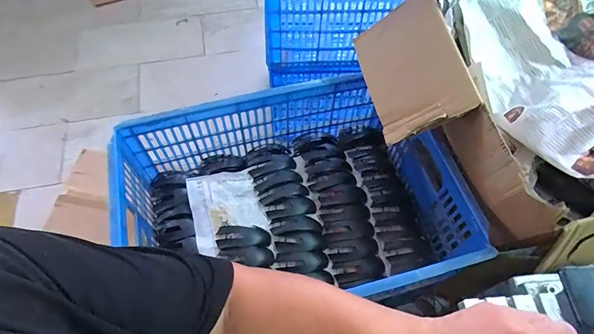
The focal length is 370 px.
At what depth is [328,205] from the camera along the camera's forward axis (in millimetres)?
862

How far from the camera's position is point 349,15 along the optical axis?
1.025 metres

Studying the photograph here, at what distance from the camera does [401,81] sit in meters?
0.696

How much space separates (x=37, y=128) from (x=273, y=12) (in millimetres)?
1164

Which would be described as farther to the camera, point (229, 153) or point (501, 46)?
point (229, 153)

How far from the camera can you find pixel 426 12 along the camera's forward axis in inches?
27.32

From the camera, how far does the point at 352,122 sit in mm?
951

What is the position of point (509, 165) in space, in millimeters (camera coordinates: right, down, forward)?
(338, -2, 582)

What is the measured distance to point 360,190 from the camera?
2.888 feet

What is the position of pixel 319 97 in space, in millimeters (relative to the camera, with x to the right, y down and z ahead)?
(54, -160, 860)

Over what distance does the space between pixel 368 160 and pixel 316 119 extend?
168mm

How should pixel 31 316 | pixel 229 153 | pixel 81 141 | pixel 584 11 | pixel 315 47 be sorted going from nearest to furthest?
1. pixel 31 316
2. pixel 584 11
3. pixel 229 153
4. pixel 315 47
5. pixel 81 141

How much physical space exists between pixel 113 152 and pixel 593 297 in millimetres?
790

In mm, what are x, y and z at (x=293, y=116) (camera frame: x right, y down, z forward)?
(-7, -119, 885)

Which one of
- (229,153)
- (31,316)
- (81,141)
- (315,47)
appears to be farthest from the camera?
(81,141)

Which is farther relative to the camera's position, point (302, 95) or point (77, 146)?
point (77, 146)

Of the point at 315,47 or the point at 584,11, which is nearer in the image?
the point at 584,11

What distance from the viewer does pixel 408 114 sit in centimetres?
68.4

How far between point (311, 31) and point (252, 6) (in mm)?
782

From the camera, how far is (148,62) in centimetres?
169.7

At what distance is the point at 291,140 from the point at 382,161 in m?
0.237

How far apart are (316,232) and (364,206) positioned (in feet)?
0.441

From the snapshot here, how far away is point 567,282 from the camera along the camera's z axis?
1.524 feet
